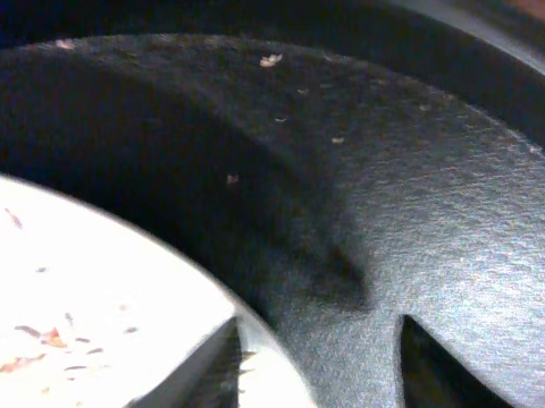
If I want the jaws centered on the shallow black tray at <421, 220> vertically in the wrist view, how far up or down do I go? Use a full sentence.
In the tool frame, the up-or-down offset from the tool line to the shallow black tray at <421, 220> is 2.4cm up.
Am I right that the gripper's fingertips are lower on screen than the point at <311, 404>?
No.
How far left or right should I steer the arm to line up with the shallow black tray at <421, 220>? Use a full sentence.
The lateral offset of the shallow black tray at <421, 220> from the gripper fingertips is 2.8cm right.
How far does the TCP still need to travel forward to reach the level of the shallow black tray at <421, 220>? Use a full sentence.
The fingertips would draw level with the shallow black tray at <421, 220> after a forward move of 1.8cm.
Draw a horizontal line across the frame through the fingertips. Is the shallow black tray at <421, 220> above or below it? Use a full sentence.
In the frame, the shallow black tray at <421, 220> is above the fingertips.
